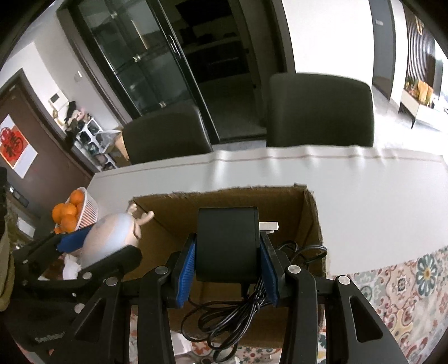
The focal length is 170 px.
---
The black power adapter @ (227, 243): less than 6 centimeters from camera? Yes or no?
No
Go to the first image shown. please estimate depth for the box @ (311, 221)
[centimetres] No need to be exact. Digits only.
15
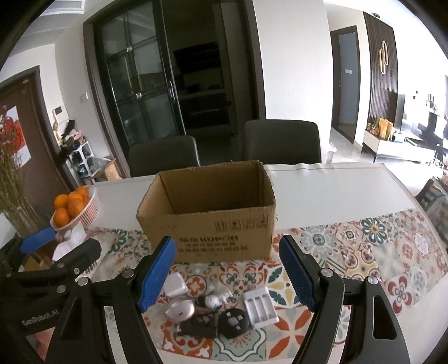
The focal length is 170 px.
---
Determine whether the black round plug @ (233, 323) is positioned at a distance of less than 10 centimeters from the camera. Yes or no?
No
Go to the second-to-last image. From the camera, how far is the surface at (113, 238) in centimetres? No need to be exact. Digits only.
11
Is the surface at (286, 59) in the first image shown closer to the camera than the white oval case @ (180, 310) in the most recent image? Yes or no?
No
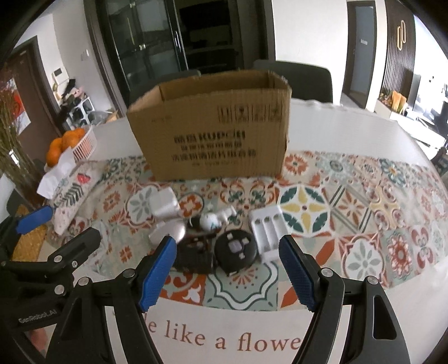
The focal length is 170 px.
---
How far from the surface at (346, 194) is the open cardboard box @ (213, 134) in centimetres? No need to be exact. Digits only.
25
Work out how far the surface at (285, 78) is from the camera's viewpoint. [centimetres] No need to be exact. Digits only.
59
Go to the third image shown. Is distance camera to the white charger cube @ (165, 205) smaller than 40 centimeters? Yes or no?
Yes
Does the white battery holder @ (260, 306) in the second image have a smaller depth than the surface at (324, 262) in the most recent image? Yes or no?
No
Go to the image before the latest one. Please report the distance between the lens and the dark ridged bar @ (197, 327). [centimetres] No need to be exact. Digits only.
22
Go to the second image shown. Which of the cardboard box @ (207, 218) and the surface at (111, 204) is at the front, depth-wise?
cardboard box @ (207, 218)
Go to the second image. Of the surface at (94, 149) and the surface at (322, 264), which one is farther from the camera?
surface at (94, 149)
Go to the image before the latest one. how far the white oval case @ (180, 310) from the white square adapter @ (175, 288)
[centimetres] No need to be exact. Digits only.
5
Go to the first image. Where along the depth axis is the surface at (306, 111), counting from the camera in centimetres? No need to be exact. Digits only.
46
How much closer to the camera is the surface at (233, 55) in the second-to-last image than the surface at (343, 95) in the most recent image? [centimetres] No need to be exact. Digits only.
123
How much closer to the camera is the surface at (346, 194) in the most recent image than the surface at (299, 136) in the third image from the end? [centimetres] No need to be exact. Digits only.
27
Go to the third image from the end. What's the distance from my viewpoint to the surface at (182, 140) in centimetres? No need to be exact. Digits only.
50
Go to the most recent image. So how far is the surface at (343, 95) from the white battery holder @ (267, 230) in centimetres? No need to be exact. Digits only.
363
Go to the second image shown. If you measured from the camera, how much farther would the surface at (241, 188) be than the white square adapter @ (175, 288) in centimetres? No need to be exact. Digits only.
12
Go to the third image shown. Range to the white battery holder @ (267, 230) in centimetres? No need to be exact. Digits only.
23
